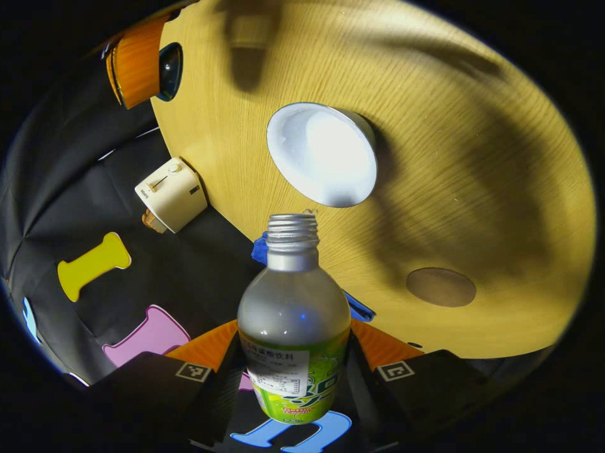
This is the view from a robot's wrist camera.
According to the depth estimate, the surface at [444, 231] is 13.5 centimeters from the camera.
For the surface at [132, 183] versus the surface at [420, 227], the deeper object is the surface at [132, 183].
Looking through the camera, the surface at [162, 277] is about 39.8 centimeters away.
